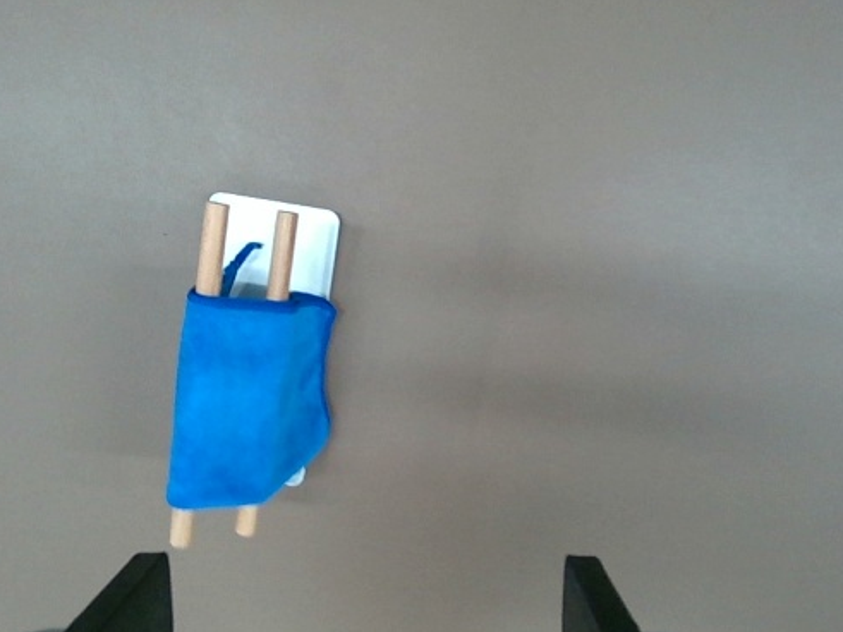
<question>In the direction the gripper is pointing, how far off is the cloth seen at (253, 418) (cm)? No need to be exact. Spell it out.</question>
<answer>Thirty centimetres</answer>
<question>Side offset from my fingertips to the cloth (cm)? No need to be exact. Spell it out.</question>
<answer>Left ten centimetres</answer>
